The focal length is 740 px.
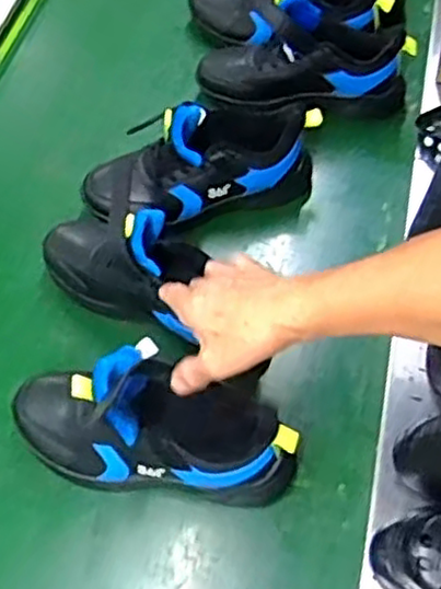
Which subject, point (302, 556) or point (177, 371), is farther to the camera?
point (302, 556)

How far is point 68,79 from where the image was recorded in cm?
96.6

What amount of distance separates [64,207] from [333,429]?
1.311ft

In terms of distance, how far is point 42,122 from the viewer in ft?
3.017

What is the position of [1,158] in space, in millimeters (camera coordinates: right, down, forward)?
(-262, -167, 912)

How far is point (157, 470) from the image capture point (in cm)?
67.3

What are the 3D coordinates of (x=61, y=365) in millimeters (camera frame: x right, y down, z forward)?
(-161, 70, 788)

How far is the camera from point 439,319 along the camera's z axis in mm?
461

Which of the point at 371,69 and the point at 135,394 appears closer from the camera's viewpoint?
the point at 135,394

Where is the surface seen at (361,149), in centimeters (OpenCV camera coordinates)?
(18.1, -18.6, 92.2)

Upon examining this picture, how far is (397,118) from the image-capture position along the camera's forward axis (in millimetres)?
920

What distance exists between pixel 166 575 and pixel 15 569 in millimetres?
131

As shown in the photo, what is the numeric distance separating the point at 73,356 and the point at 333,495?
30.1 centimetres

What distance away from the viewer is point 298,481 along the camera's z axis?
0.714m

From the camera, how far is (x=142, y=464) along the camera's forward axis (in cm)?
67.3

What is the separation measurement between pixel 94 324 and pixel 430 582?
0.436 meters

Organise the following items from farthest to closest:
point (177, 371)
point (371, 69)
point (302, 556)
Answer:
point (371, 69) > point (302, 556) > point (177, 371)

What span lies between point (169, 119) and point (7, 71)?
32.2cm

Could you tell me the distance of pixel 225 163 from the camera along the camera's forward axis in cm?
80.0

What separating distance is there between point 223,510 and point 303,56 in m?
0.514

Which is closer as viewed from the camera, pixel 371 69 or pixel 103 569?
pixel 103 569

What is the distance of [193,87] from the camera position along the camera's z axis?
0.962 meters

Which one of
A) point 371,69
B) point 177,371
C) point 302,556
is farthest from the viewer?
point 371,69
